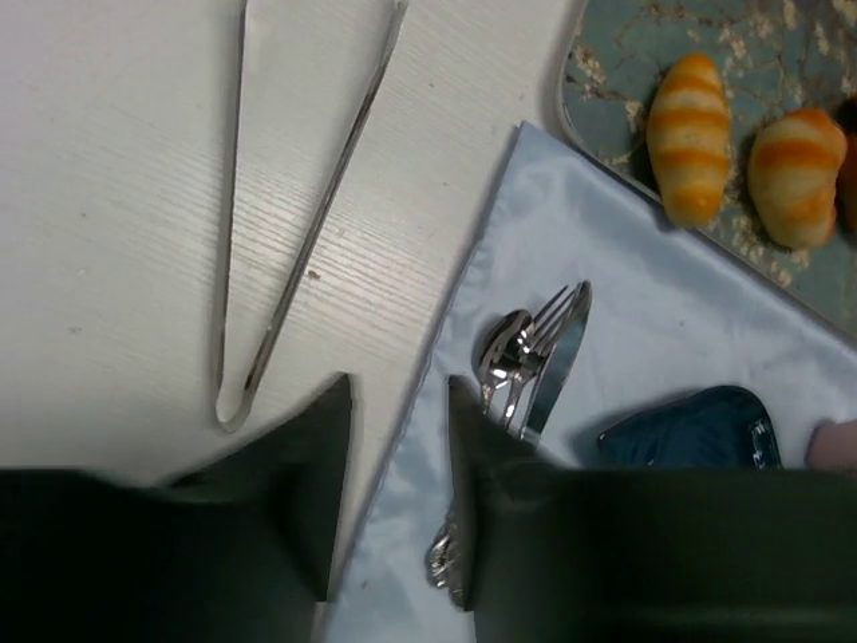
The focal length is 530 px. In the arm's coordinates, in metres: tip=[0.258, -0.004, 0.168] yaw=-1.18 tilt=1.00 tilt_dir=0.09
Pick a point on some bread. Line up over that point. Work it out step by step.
Bread: pixel (688, 114)
Spot straight below the gripper: (293, 369)
Gap right in the image ≈ 0.250 m
Gap up in the image ≈ 0.172 m
Image right, in the arm's axes = (cos(yaw), sin(yaw)) = (cos(-1.18), sin(-1.18)) = (0.381, -0.925)
Image up, in the arm's axes = (-sin(yaw), cos(yaw)) = (0.925, 0.381)
Move = gap right × image right + gap up × image up = 0.250 × (0.381, -0.925) + 0.172 × (0.925, 0.381) = (0.254, -0.166) m
Target = tip + move = (0.258, -0.004) + (0.254, -0.166) = (0.512, -0.170) m
Distance to move = √(0.254² + (-0.166)²) = 0.303 m
Already lined up (within 0.02 m)? 0.303 ≥ 0.02, so no
